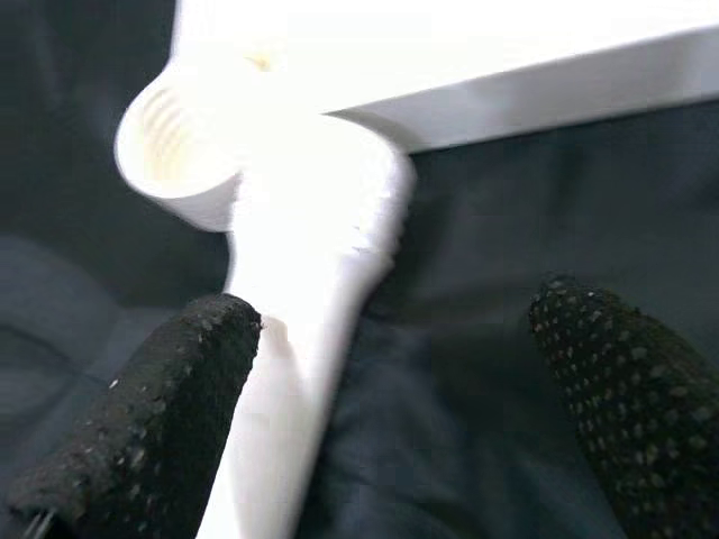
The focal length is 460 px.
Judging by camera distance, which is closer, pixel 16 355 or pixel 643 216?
pixel 643 216

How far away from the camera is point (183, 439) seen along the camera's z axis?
0.064 metres

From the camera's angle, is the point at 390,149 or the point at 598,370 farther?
the point at 390,149

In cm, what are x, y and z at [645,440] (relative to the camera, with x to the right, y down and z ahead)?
(4.1, 2.5, 6.6)

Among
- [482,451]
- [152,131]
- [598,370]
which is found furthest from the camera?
[152,131]

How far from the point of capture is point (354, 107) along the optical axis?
0.136 meters

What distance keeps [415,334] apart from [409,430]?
27 mm

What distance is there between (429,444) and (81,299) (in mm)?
141

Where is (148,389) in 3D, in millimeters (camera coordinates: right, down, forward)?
(-28, 16, 60)

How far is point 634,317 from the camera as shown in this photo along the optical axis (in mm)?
75

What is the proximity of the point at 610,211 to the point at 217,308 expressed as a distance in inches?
4.30

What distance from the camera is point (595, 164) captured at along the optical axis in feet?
0.436

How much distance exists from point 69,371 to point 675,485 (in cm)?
18.4

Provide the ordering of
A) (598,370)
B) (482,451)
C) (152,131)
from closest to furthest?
1. (598,370)
2. (482,451)
3. (152,131)

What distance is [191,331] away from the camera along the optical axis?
7.2 cm

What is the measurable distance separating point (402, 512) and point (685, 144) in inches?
5.01

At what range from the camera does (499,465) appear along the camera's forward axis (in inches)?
4.58

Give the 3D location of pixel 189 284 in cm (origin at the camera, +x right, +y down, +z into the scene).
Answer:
(-6.2, 0.6, 16.3)

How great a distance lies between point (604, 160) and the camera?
5.22 inches

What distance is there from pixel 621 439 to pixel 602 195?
0.082 metres

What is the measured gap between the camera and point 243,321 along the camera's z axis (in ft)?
0.288

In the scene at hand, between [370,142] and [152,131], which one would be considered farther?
[152,131]

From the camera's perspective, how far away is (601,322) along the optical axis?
0.076 meters
